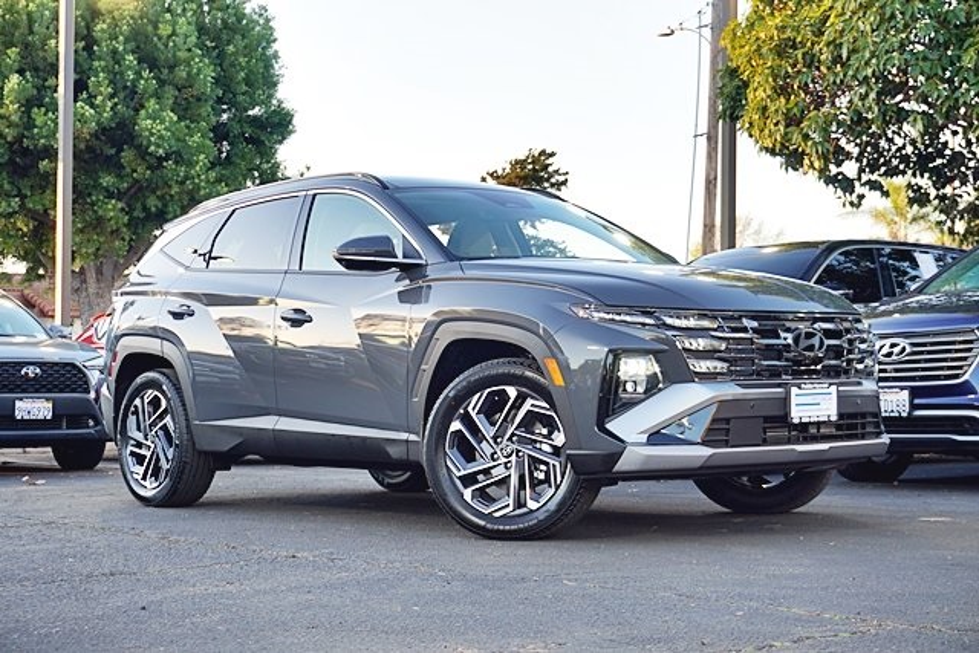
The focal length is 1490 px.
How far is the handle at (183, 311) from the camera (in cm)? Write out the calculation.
Edges: (169, 315), (193, 308)
Physical span ≈ 13.2 cm
Span in pixels = √((193 - 169)² + (315 - 308)²) = 25 px
Distance from the camera = focal length × physical span / span in pixels = 1490 × 13.2 / 25 = 786.7 cm
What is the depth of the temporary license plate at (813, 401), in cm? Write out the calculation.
Edges: (789, 403), (837, 403)
Physical span ≈ 19.2 cm
Span in pixels = 837 - 789 = 48 px
Distance from the camera = focal length × physical span / span in pixels = 1490 × 19.2 / 48 = 596.0 cm
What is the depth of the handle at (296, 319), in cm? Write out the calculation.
Edges: (280, 319), (311, 316)
Physical span ≈ 14.9 cm
Span in pixels = √((311 - 280)² + (319 - 316)²) = 31 px
Distance from the camera = focal length × physical span / span in pixels = 1490 × 14.9 / 31 = 716.2 cm
